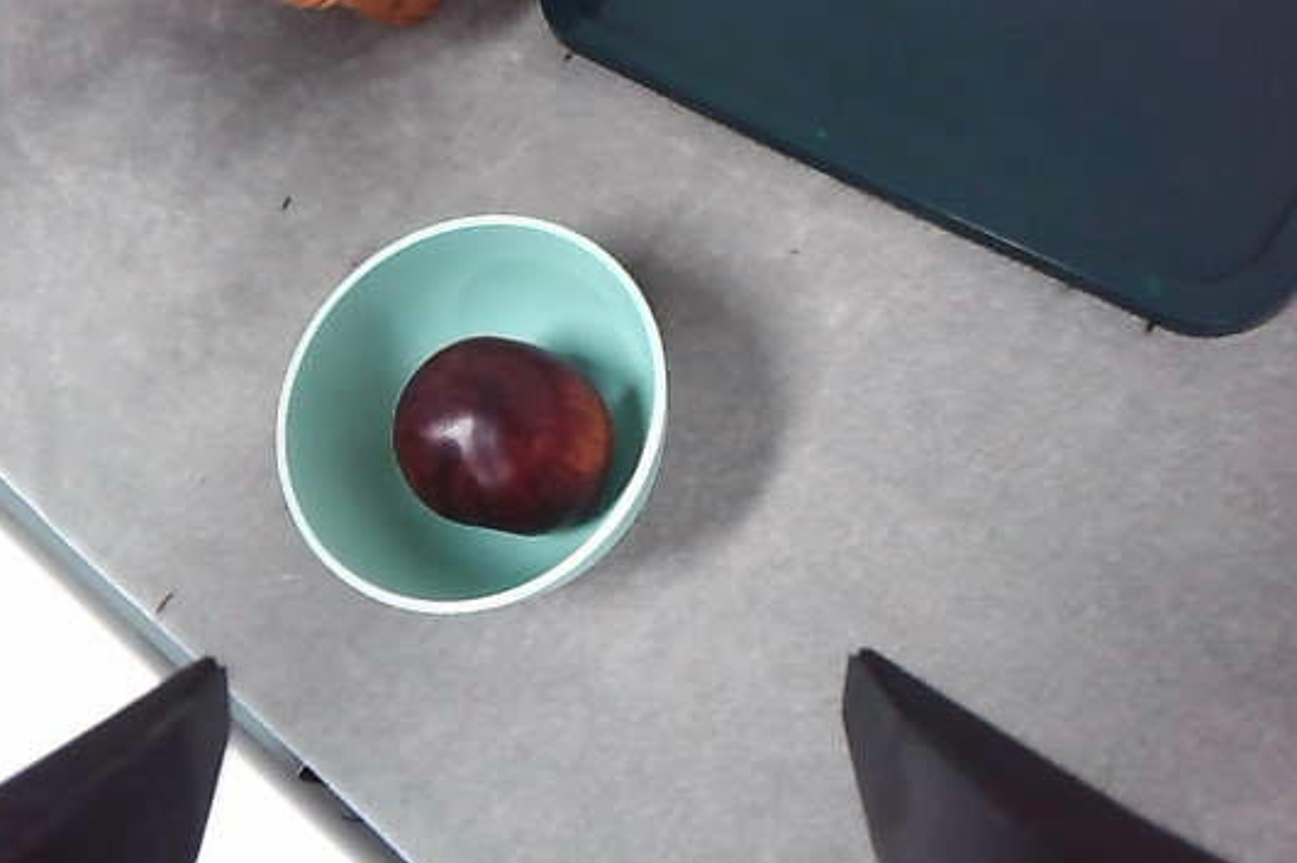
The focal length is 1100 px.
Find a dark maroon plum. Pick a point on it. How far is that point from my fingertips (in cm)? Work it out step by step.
Where the fingertips would meet: at (545, 689), depth ~ 12.3 cm
Dark maroon plum: at (503, 435), depth ~ 30.7 cm
Forward = object depth - fingertip depth = 30.7 - 12.3 = 18.4 cm
Right of the fingertips ~ -1.0 cm
Down from the fingertips ~ -2.7 cm
Straight-line distance = sqrt(forward**2 + right**2 + down**2) = sqrt(18.4**2 + (-1.0)**2 + (-2.7)**2) = 18.6 cm
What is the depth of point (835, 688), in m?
0.311
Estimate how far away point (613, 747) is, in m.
0.327
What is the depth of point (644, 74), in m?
0.386
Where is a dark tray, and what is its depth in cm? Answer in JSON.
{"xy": [1034, 45], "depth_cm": 34.4}
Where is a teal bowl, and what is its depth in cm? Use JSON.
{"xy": [530, 281], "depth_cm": 35.1}
